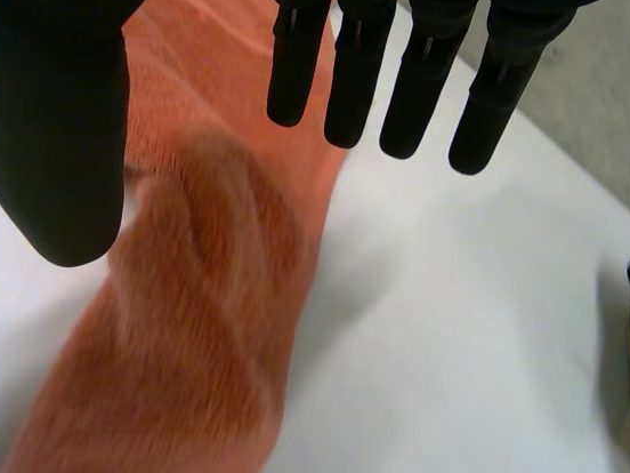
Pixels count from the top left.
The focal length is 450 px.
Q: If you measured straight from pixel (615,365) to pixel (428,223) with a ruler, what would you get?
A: About 16.5 cm, straight-line.
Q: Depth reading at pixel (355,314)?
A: That's 23.1 cm.
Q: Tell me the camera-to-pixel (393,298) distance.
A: 25.1 cm, roughly.
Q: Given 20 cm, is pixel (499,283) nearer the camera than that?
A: No.
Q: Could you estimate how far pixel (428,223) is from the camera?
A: 31.2 cm or so.
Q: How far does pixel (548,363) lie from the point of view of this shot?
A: Its depth is about 28.6 cm.
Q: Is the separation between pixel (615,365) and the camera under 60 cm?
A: Yes.
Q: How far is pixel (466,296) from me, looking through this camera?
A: Its depth is about 28.6 cm.
